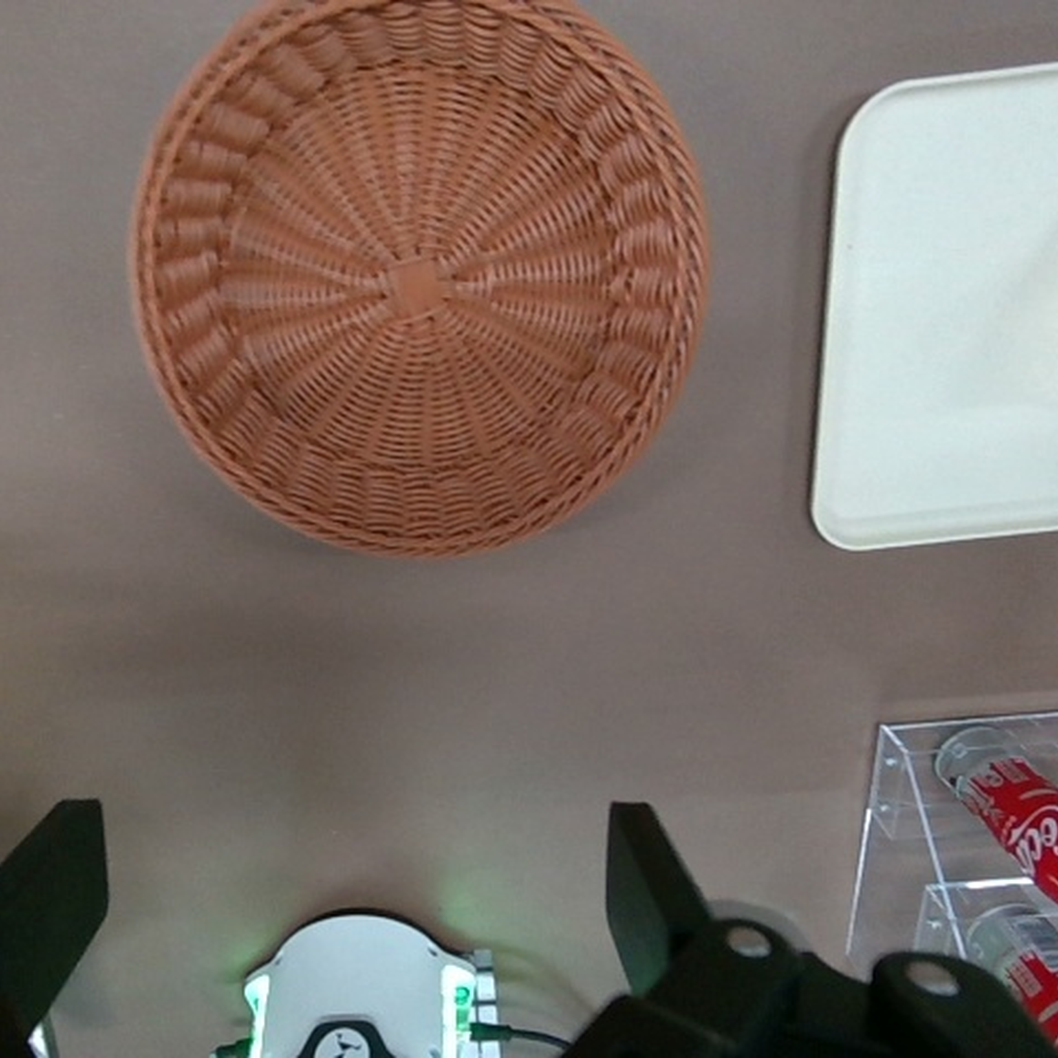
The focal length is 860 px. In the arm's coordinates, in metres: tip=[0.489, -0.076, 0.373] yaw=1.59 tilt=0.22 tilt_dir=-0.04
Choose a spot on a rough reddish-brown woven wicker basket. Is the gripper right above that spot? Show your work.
Rough reddish-brown woven wicker basket: at (417, 241)
Where the gripper would land: (408, 399)
Offset right in the image ~ 0.007 m
Offset up in the image ~ 0.087 m
Image right, in the arm's axes = (cos(yaw), sin(yaw)) = (cos(1.59), sin(1.59)) = (-0.019, 1.000)
Image up, in the arm's axes = (-sin(yaw), cos(yaw)) = (-1.000, -0.019)
Move = offset right * image right + offset up * image up = 0.007 * (-0.019, 1.000) + 0.087 * (-1.000, -0.019) = (-0.087, 0.005) m
Goal = tip + move = (0.489, -0.076) + (-0.087, 0.005) = (0.402, -0.071) m
Distance to move = sqrt((-0.087)**2 + 0.005**2) = 0.087 m
Lined up (within 0.02 m)? 0.087 >= 0.02, so no
